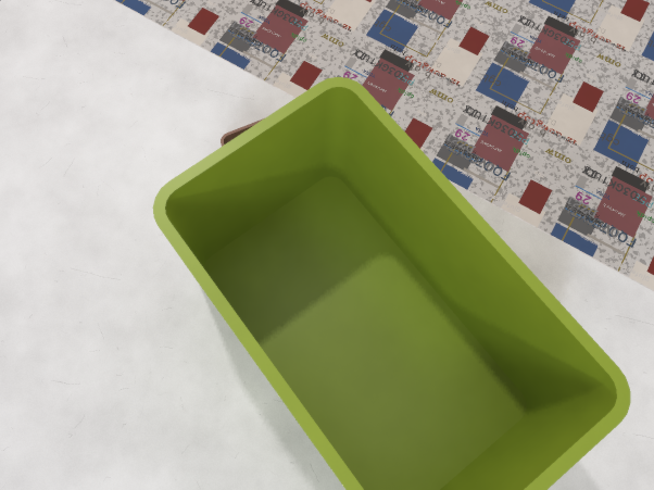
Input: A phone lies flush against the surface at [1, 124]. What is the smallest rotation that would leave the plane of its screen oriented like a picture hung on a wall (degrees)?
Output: 90
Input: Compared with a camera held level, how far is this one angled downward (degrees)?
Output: 72
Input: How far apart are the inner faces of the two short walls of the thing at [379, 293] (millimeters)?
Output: 237
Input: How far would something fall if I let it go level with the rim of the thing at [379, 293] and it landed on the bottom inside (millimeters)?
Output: 134
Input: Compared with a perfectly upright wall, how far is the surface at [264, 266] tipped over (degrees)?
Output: 90
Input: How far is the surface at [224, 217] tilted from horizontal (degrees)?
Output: 90
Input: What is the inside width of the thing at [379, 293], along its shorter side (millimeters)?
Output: 136
